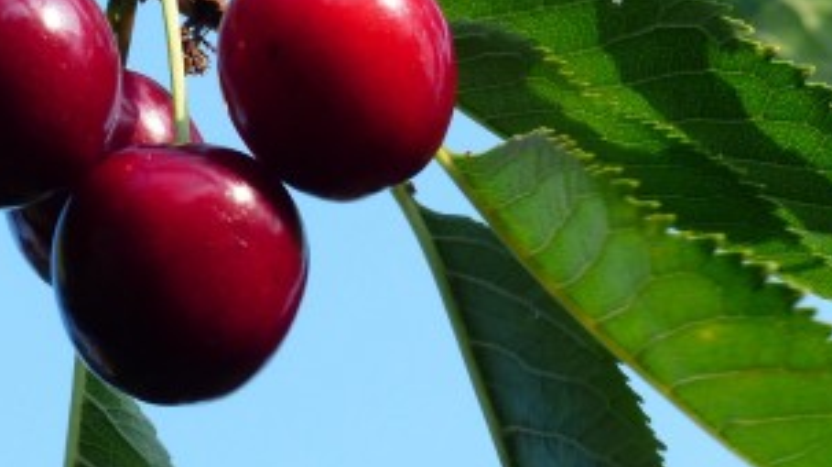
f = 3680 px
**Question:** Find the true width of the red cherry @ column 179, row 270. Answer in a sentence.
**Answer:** I'd say 2.1 cm.

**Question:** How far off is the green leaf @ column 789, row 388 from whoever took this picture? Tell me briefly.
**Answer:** Approximately 29.9 cm.

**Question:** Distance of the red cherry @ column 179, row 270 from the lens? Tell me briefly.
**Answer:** Roughly 30.8 cm from the viewpoint.

